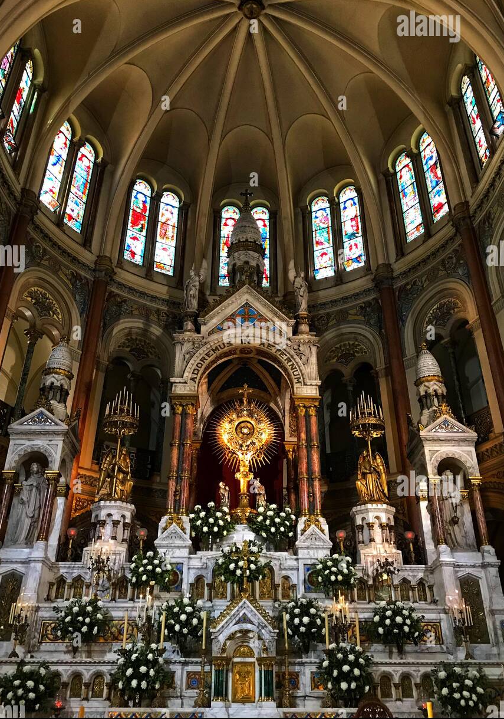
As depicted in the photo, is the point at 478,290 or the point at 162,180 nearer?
the point at 478,290

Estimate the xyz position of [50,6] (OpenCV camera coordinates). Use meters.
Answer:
(-5.60, -9.79, 16.96)

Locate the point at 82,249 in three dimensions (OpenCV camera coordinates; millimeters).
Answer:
(-5937, -3848, 21398)

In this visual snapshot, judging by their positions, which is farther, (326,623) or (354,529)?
(354,529)

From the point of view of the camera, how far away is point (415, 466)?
16487 millimetres

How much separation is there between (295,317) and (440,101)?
9.40 meters

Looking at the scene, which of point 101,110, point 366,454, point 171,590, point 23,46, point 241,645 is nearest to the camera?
point 241,645

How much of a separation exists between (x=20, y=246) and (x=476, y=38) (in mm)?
14260

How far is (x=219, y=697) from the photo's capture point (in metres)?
9.80

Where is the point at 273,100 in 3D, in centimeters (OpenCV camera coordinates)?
(83, -991, 2332)

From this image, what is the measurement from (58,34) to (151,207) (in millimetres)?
6809

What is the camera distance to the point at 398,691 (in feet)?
36.1

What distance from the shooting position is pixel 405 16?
2032cm

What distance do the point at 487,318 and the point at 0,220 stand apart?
46.5ft

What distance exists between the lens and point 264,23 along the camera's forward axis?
71.1 feet

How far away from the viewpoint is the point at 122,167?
22869 mm

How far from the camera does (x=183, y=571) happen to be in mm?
13442

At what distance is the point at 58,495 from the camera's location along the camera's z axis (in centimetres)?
1456

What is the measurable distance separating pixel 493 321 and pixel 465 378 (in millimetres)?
4132

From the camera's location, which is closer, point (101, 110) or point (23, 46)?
point (23, 46)

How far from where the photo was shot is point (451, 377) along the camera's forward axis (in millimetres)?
20763

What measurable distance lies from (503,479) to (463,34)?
1249 centimetres

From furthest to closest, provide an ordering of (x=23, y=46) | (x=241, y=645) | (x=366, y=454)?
(x=23, y=46), (x=366, y=454), (x=241, y=645)
